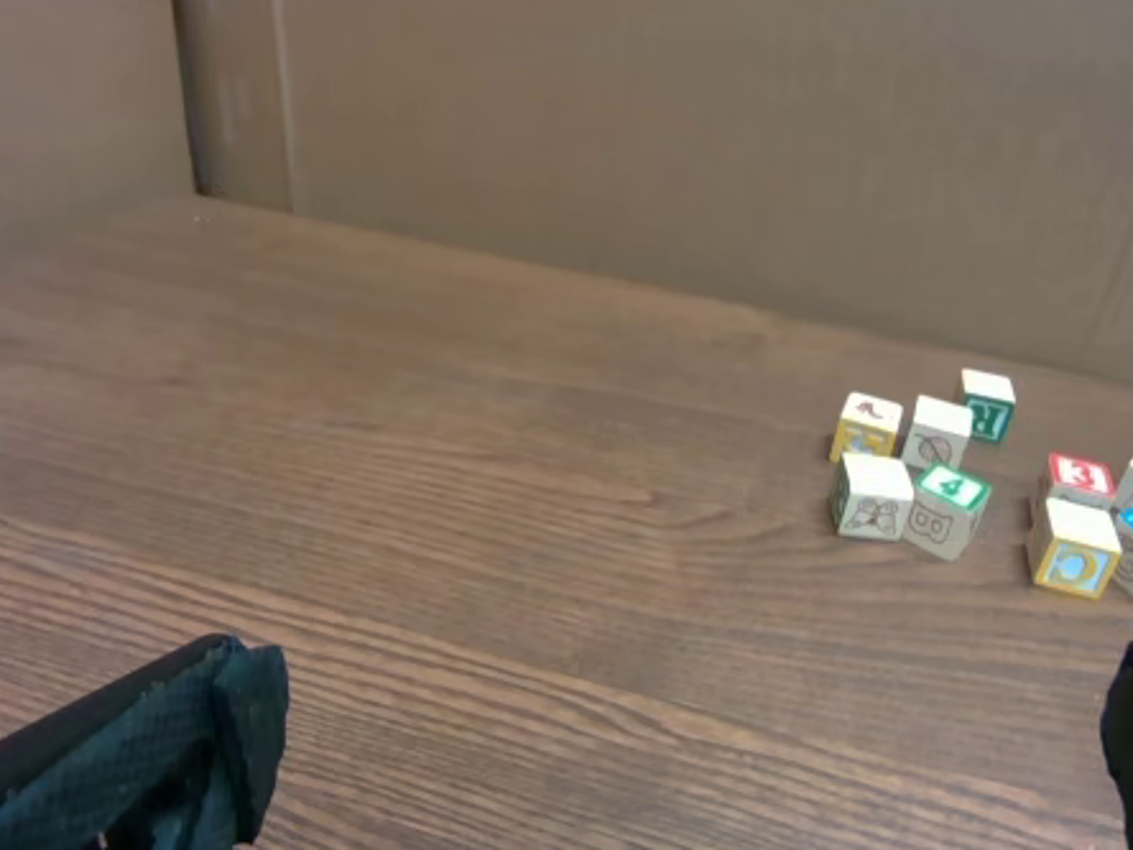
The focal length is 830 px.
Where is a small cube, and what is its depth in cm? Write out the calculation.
Pixel: (873, 496)
Edge pixels: (866, 537), (878, 458)
Size in pixels = √((878 − 866)² + (537 − 458)²) = 80 px
True size ≈ 3.8 cm
Distance from the camera = focal length × true size / size in pixels = 830 × 3.8 / 80 = 39.4 cm
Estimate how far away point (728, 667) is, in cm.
32.0
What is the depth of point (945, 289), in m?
0.607
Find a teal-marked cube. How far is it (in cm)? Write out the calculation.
Pixel: (986, 389)
Edge pixels: (987, 373), (987, 440)
Size in pixels = 440 − 373 = 67 px
True size ≈ 4.0 cm
Distance from the camera = focal length × true size / size in pixels = 830 × 4.0 / 67 = 49.6 cm
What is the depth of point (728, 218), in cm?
63.1
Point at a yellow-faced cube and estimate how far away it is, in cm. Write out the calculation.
Pixel: (1073, 547)
Edge pixels: (1060, 591), (1088, 506)
Size in pixels = √((1088 − 1060)² + (591 − 506)²) = 89 px
True size ≈ 4.2 cm
Distance from the camera = focal length × true size / size in pixels = 830 × 4.2 / 89 = 39.2 cm
